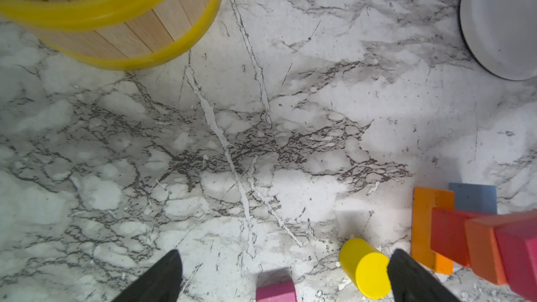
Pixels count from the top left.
### If the pink cube at pixel (276, 297) were slid straight toward the yellow cylinder at pixel (364, 263), would it move right or left across the image?
A: left B: right
B

### Does nudging the yellow cylinder at pixel (364, 263) on its right side, as the camera sees it, move it closer or farther, relative to the pink cube at pixel (276, 297)?
A: closer B: farther
A

### If the photo were flipped vertically, which side would the yellow steamer basket at pixel (122, 25) be on, left or right?
A: right B: left
B

